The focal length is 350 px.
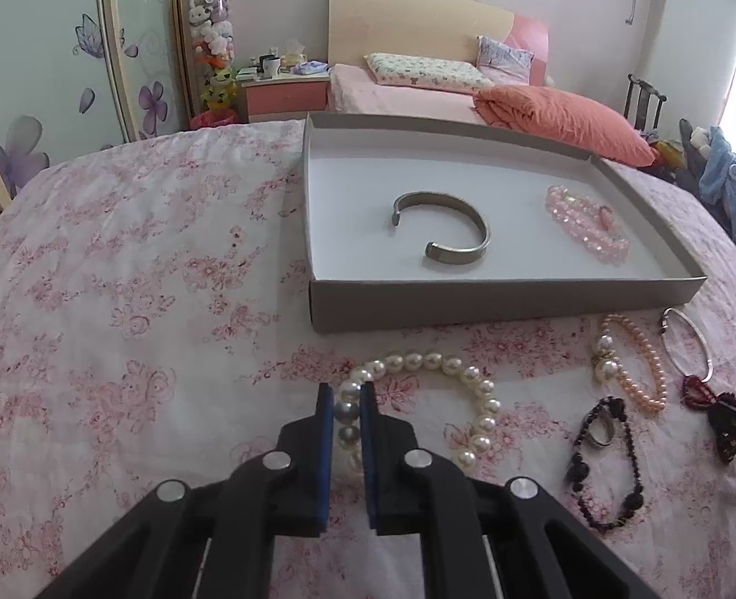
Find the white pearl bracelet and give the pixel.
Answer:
[437,387]

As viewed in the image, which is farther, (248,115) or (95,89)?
(248,115)

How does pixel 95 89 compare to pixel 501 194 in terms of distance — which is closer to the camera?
pixel 501 194

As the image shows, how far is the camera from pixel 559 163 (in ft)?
1.049

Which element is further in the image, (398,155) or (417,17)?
(417,17)

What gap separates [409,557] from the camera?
0.100m

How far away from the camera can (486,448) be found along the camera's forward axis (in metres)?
0.129

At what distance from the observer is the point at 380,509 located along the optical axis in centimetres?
6.6

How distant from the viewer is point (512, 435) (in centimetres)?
13.5

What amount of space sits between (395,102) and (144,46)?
1.218 metres

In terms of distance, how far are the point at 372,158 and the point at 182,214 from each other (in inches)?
6.44

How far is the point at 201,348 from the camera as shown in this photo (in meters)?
0.149

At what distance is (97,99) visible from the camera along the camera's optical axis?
0.794 m

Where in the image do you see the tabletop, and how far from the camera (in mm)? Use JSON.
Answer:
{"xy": [124, 337], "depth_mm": 147}

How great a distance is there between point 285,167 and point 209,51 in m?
1.857

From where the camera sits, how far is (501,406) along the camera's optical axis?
14.5cm

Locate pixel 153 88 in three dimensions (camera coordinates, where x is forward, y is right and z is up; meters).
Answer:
(1.199, -1.020, 1.044)

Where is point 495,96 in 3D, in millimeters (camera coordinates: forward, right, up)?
(1213, 556, 866)

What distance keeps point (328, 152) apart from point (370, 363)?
205 mm
